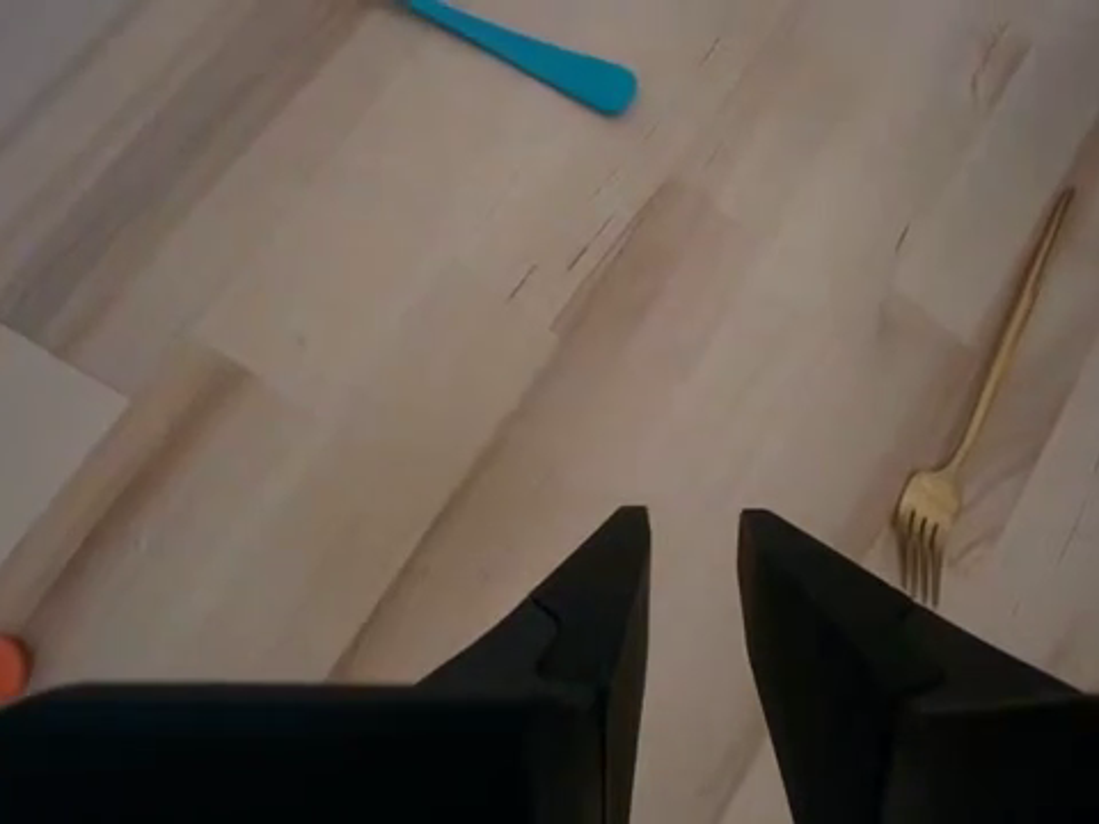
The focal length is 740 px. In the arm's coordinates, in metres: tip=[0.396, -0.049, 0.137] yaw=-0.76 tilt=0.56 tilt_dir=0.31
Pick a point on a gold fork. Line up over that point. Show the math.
Gold fork: pixel (997, 378)
Going straight down, the gripper lands at: (546, 534)
Offset right in the image ~ 0.178 m
Offset up in the image ~ 0.059 m
Image right, in the arm's axes = (cos(yaw), sin(yaw)) = (cos(-0.76), sin(-0.76)) = (0.725, -0.689)
Image up, in the arm's axes = (-sin(yaw), cos(yaw)) = (0.689, 0.725)
Move = offset right * image right + offset up * image up = 0.178 * (0.725, -0.689) + 0.059 * (0.689, 0.725) = (0.170, -0.080) m
New position = tip + move = (0.396, -0.049) + (0.170, -0.080) = (0.566, -0.129) m
Distance to move = sqrt(0.170**2 + (-0.080)**2) = 0.188 m
Lined up before the move (within 0.02 m)? 0.188 >= 0.02, so no
